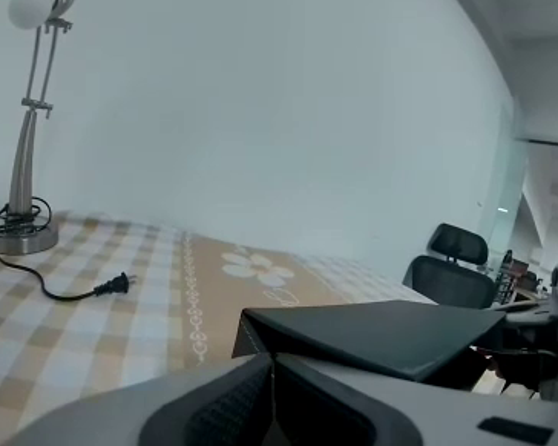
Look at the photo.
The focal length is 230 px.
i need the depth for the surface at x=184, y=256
Estimated at 46.5 cm.

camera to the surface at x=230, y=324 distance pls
Looks like 28.4 cm.

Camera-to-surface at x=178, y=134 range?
I'd estimate 54.3 cm.

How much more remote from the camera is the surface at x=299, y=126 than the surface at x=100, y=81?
Roughly 24.5 cm.

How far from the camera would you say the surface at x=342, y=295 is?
Estimated at 48.7 cm.

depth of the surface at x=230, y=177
Estimated at 62.4 cm.

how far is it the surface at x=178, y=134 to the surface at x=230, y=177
Around 17.7 cm, point to point.

